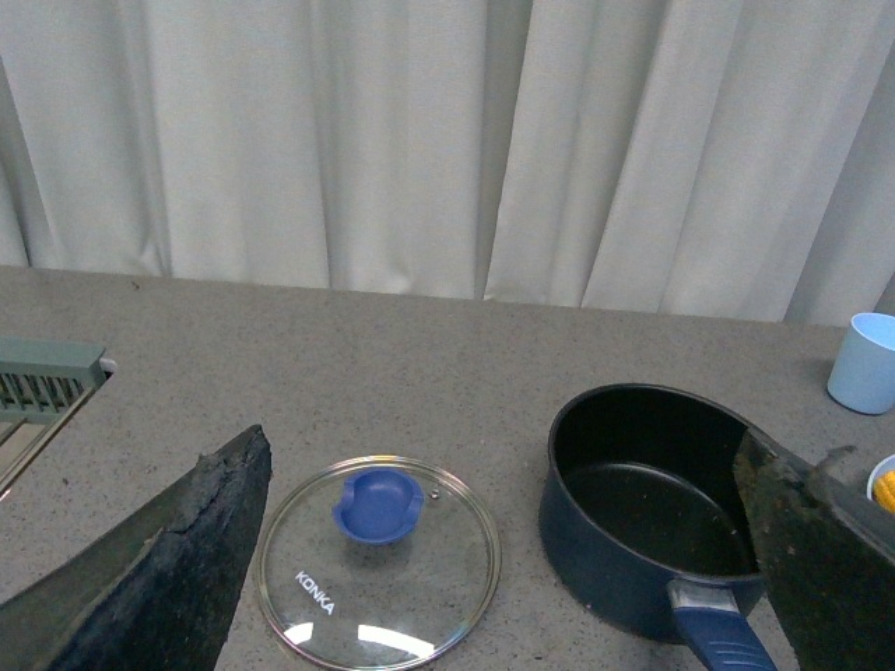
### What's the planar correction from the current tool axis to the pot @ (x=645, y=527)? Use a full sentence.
Move the gripper 14.2 cm to the right and 26.6 cm down.

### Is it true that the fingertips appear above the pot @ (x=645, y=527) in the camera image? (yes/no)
Yes.

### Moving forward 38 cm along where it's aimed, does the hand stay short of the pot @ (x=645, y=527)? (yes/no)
No

